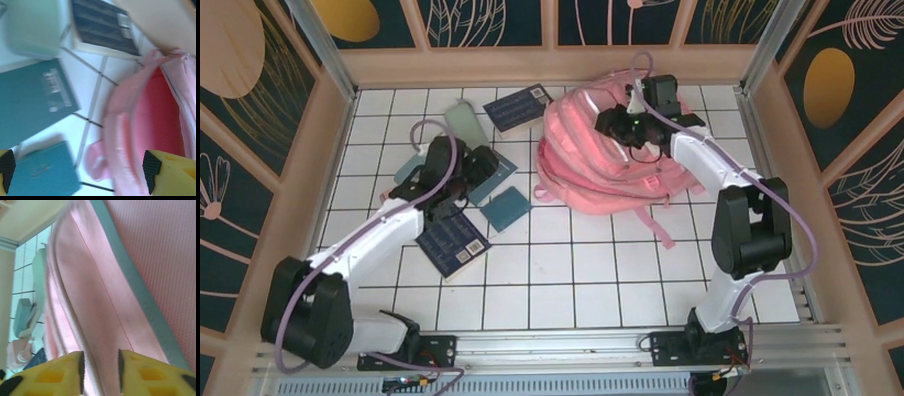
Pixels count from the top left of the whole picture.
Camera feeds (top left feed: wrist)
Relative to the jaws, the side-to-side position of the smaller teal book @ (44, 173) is 4.3 centimetres left.
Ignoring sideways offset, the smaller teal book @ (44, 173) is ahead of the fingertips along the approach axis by 7.6 centimetres.
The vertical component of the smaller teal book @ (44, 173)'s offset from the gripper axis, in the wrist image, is 10.9 centimetres down.
